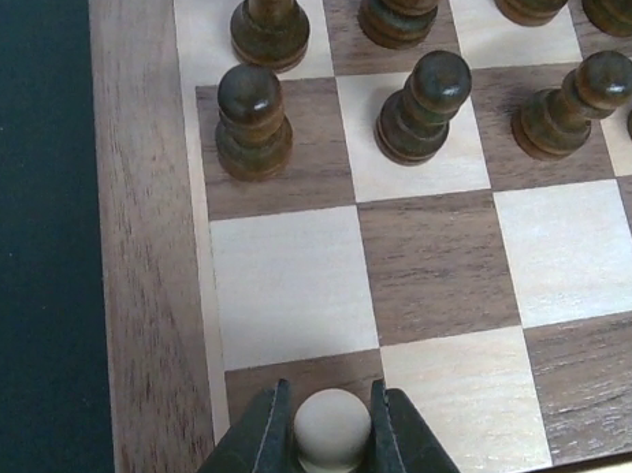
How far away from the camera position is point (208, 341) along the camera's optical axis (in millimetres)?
104

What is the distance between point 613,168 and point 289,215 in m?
0.07

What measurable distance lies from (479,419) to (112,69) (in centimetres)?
10.5

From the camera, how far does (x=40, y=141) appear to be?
13.4 cm

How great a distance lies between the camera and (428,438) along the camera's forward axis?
0.07 metres

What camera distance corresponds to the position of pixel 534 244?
0.12 m

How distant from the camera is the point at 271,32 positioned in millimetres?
107

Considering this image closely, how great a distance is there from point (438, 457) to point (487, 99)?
8.5cm

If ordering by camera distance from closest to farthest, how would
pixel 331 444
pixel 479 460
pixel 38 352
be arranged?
pixel 331 444, pixel 479 460, pixel 38 352

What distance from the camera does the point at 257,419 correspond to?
78 millimetres

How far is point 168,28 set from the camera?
0.12 metres

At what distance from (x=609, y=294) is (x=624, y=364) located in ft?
0.05

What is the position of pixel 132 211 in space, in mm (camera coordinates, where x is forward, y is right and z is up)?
(108, -37, 5)

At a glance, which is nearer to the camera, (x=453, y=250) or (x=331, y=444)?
(x=331, y=444)

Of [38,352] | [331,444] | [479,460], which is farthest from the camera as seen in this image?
[38,352]

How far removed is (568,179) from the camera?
0.12 m

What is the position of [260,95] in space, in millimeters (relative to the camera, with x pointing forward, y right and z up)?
(88, -9, 23)

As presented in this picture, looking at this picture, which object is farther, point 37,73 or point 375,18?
point 37,73

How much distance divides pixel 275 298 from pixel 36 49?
0.09 meters

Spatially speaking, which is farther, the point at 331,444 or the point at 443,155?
the point at 443,155

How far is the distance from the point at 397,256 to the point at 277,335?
0.03 metres

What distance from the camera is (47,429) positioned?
12.1 centimetres

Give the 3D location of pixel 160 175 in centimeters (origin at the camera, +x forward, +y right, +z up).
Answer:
(11.0, -3.2, 1.2)
